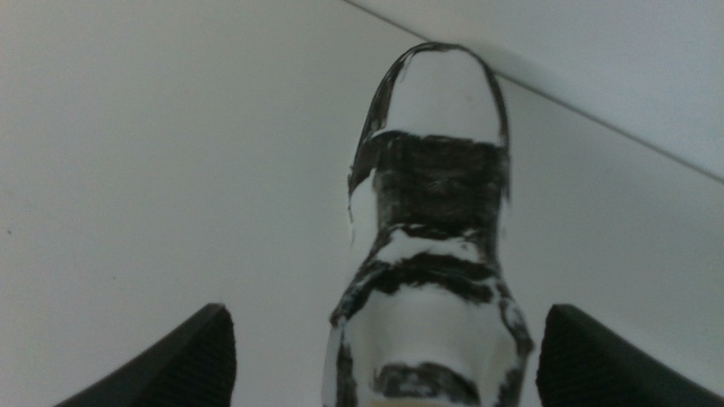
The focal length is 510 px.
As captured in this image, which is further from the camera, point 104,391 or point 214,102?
point 214,102

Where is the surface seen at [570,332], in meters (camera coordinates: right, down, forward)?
(0.044, 0.026, 0.104)

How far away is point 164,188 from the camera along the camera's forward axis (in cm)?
20.0

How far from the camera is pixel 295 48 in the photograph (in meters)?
0.215

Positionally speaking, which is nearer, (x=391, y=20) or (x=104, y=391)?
(x=104, y=391)

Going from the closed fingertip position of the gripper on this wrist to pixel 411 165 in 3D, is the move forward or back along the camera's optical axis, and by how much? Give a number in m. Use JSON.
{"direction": "forward", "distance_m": 0.027}

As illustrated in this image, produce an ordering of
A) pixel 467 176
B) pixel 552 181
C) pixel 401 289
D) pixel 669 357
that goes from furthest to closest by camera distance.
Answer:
pixel 552 181
pixel 669 357
pixel 467 176
pixel 401 289

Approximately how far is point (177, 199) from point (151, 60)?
0.206 feet

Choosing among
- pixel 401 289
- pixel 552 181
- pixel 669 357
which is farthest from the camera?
pixel 552 181

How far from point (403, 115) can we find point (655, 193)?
0.343 ft

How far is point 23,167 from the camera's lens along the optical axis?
203 mm

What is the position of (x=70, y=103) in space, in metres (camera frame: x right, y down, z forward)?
(-0.116, -0.042, 0.210)

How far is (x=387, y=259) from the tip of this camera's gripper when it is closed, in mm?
20

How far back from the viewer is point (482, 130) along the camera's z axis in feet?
0.530

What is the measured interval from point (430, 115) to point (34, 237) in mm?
155

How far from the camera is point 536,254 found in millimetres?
188

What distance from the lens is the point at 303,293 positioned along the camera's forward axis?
187 millimetres

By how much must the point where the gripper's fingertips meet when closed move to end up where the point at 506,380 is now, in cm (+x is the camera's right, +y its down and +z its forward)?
(3.4, 1.6, 2.2)

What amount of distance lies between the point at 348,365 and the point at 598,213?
0.411ft

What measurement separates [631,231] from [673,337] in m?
0.039

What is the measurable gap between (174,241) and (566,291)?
14.5 cm

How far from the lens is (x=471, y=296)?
11.7cm

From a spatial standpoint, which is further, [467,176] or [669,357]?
[669,357]

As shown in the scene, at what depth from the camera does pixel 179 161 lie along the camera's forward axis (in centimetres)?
20.3

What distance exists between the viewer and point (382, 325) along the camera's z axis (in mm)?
112

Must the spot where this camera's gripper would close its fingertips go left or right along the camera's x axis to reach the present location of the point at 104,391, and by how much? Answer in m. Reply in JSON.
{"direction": "left", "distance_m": 0.045}

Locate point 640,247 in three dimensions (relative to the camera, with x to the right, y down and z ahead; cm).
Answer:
(10.4, 1.5, 18.6)
